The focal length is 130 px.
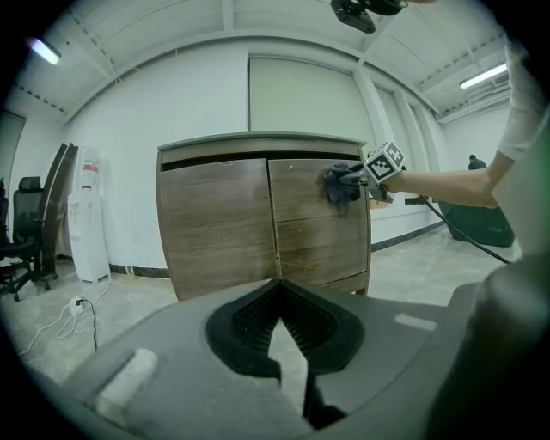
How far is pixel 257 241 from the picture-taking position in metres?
0.392

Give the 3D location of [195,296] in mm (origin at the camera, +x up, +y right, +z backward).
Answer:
(-275, -278, -364)

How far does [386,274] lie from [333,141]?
0.891 metres

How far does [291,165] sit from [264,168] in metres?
0.089

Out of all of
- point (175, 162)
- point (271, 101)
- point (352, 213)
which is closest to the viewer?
point (175, 162)

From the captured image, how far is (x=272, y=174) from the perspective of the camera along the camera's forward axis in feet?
1.283

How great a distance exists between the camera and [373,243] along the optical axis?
1033mm

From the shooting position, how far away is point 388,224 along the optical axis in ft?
3.464

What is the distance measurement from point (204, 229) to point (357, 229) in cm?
52.4

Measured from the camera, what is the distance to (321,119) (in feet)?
3.759

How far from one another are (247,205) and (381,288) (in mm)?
833

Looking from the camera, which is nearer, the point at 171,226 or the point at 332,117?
the point at 171,226

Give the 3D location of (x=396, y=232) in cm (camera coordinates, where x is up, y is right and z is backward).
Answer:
(-15.9, 128.1, -108.0)

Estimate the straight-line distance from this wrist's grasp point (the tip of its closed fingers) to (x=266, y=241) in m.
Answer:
0.289

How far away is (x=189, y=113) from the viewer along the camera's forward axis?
0.781 meters

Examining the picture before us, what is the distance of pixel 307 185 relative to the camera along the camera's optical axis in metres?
0.406

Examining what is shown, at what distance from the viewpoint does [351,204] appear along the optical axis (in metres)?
0.429

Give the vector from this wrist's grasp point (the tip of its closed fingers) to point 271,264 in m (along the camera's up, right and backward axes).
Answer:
(-0.097, -0.024, -0.291)

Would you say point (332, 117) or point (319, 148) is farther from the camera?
point (332, 117)

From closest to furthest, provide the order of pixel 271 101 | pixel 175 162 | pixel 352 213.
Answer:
pixel 175 162, pixel 352 213, pixel 271 101

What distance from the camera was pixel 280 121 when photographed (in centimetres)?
110.7

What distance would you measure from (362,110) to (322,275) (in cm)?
200.9

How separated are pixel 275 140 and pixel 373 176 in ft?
1.015

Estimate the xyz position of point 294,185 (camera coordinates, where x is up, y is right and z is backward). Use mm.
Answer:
(103, 58, -401)

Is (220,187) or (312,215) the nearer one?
(220,187)

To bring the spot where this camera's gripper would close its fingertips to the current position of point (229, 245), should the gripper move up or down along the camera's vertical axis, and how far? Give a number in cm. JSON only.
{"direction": "down", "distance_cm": 3.2}

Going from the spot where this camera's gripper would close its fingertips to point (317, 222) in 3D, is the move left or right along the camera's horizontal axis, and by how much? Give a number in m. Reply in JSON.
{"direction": "right", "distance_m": 0.128}
